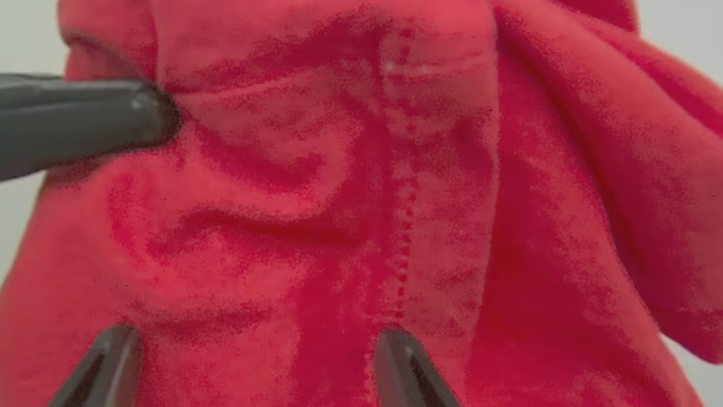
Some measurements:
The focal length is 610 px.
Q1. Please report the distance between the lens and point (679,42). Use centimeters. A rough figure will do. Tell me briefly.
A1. Relative to the camera, point (679,42) sits at a depth of 57 cm.

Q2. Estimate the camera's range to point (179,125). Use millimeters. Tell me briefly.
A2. From where the picture was taken, point (179,125) is about 112 mm away.

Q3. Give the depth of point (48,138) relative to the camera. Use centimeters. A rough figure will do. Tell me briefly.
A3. Point (48,138) appears at a camera distance of 10 cm.

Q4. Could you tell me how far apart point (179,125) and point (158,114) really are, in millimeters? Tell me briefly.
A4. As the crow flies, point (179,125) to point (158,114) is 5 mm.

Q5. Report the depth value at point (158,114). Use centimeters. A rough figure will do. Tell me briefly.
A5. Looking through the camera, point (158,114) is about 11 cm away.

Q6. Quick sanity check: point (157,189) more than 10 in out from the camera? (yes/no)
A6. No.

